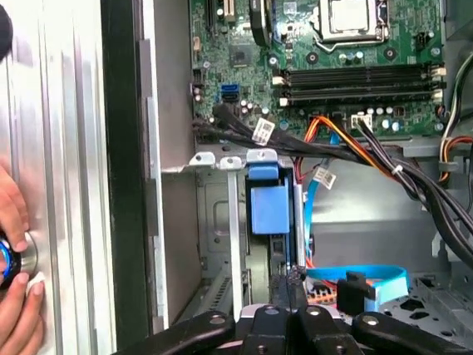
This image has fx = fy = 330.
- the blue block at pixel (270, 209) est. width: 0.021 metres
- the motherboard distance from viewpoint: 0.323 metres
